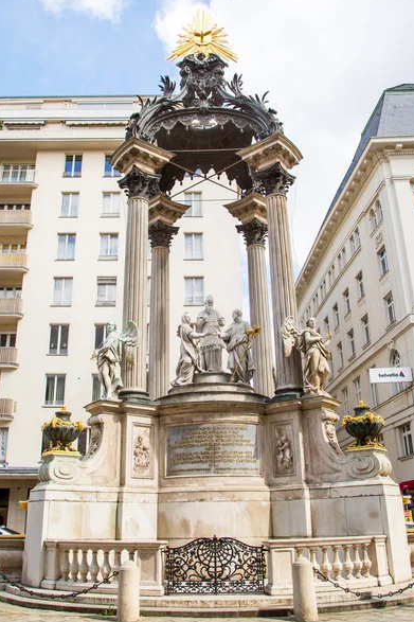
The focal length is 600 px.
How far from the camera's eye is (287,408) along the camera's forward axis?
15.3 meters

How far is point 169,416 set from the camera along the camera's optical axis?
1569 cm

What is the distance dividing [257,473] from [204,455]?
1410 millimetres

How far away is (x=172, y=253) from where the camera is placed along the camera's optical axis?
42.0m

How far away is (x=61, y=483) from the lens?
1359 centimetres

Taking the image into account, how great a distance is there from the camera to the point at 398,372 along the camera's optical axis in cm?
3406

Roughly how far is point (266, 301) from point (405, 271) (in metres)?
18.3

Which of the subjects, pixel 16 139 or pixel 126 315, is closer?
pixel 126 315

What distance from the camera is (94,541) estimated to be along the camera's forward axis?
1096 cm

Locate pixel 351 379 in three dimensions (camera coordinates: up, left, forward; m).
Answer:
(-5.40, -11.29, 46.97)

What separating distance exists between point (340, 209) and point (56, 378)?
2606 centimetres

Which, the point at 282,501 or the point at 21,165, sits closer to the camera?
the point at 282,501

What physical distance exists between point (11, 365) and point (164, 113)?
75.6 feet

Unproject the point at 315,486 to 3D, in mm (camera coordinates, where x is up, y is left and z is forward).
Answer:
(-4203, -2583, 14325)

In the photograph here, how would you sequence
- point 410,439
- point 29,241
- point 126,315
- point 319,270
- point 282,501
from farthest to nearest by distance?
point 319,270, point 29,241, point 410,439, point 126,315, point 282,501

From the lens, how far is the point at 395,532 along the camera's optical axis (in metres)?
12.4

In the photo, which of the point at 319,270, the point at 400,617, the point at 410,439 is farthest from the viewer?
the point at 319,270

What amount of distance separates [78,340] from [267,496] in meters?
26.6

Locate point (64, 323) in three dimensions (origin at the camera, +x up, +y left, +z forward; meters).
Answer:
(-0.85, 9.51, 39.93)

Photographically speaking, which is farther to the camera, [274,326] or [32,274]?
[32,274]

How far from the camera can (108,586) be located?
10.6 metres

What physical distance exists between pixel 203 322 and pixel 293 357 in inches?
147

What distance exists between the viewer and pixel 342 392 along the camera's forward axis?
163 feet
